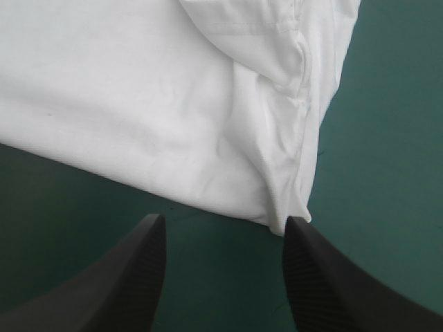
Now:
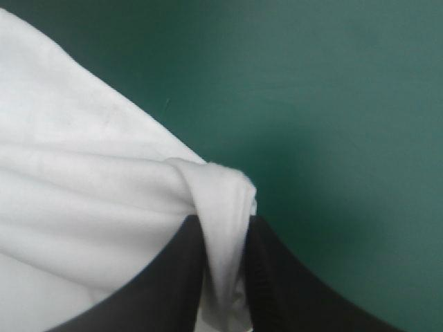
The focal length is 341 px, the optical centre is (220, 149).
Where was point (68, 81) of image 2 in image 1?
out of view
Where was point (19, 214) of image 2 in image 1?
out of view
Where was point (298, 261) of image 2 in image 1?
on the gripper
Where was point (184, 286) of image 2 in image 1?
on the gripper
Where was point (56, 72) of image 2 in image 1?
out of view
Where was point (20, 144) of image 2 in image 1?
out of view
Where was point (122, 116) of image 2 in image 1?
out of view
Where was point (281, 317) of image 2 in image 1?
on the gripper
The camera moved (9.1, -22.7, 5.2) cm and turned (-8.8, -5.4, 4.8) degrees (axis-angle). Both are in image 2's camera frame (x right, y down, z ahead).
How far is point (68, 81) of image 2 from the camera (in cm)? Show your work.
In image 1: out of view, so can't triangulate
Depth ≈ 17.9 cm
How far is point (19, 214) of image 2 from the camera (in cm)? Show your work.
In image 1: out of view, so can't triangulate
Depth ≈ 15.9 cm
